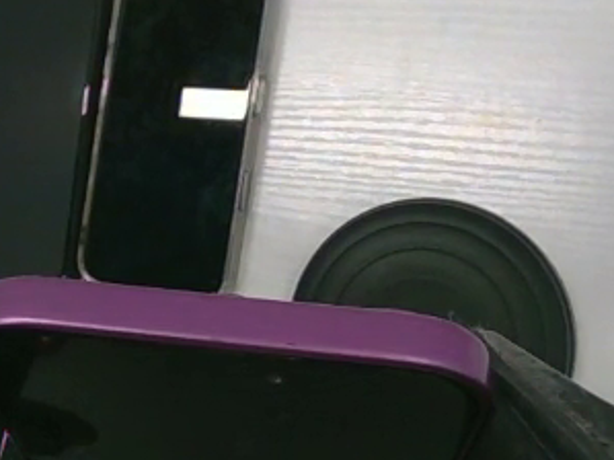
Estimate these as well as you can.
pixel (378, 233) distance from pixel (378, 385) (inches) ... 9.9
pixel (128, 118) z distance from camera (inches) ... 15.6
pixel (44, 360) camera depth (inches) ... 4.5
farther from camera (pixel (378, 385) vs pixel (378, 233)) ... pixel (378, 233)
